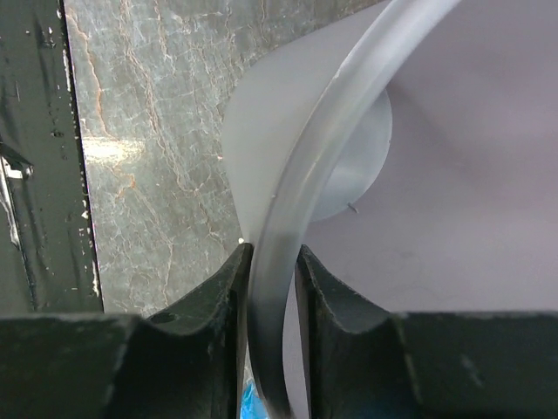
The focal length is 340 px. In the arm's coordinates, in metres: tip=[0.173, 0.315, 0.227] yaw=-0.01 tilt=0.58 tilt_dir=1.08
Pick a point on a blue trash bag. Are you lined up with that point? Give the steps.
Blue trash bag: at (250, 403)
Going straight down, the gripper lands at: (210, 152)
Error right in the picture ≈ 0.028 m
Error up in the picture ≈ -0.356 m
Picture right, in the arm's axes = (cos(yaw), sin(yaw)) = (cos(-0.01), sin(-0.01)) = (1.000, -0.010)
Picture up, in the arm's axes = (-sin(yaw), cos(yaw)) = (0.010, 1.000)
Move = error right × picture right + error up × picture up = 0.028 × (1.000, -0.010) + (-0.356) × (0.010, 1.000) = (0.024, -0.356) m
Target = tip + move = (0.173, 0.315) + (0.024, -0.356) = (0.197, -0.041) m
Distance to move = √(0.024² + (-0.356)²) = 0.357 m
Lined up (within 0.02 m)? 0.357 ≥ 0.02, so no
